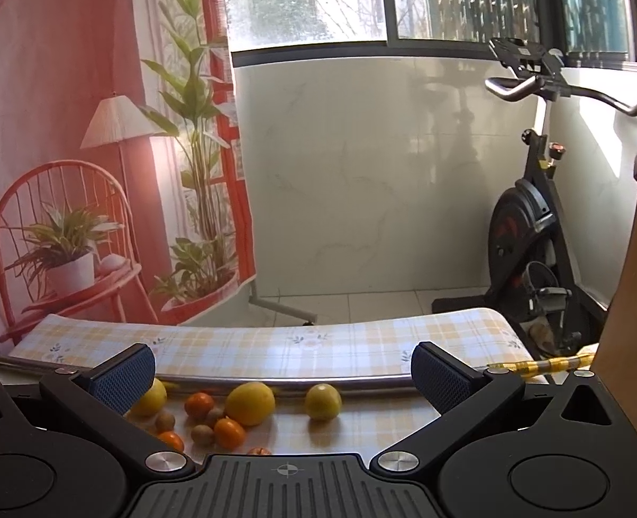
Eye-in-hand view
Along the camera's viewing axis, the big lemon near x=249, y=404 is 45.8 cm out.
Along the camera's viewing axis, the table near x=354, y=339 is 64.3 cm out.
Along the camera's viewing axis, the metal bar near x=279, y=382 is 51.4 cm out.
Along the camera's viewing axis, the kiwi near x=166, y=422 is 45.5 cm out.
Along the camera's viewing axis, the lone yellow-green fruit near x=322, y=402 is 46.4 cm out.
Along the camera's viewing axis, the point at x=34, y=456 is 4.7 cm out.
